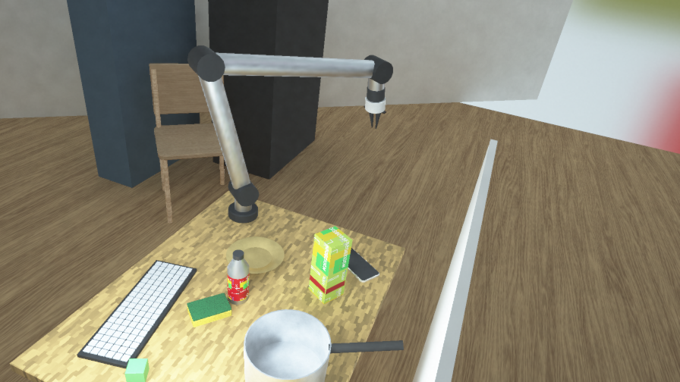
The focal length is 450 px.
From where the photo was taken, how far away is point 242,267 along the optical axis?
1.204 meters

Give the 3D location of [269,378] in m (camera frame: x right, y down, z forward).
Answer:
(-0.149, 0.399, 0.949)

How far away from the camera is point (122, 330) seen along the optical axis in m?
1.118

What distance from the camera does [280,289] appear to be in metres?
1.332

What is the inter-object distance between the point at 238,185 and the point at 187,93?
57.86 inches

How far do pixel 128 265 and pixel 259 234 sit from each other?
119.3 cm

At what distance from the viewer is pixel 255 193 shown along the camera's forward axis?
61.13 inches

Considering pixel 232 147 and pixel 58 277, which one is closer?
pixel 232 147

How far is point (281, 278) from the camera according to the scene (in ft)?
4.498

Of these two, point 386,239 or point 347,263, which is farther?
point 386,239

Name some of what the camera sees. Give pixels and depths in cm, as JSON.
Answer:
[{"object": "keyboard", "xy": [138, 315], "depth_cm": 116.5}, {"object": "plate", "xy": [258, 253], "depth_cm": 145.2}, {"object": "phone", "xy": [361, 267], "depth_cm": 144.6}, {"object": "cube", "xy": [136, 370], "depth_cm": 100.5}]

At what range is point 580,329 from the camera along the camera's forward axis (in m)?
2.356

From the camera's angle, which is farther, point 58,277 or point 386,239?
point 386,239

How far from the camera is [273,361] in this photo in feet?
3.643

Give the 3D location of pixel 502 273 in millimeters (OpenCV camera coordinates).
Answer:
(976, 494, 2680)

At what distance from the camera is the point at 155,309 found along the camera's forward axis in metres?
1.190

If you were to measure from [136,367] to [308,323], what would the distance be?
40.1cm

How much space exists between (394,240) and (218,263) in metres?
1.607
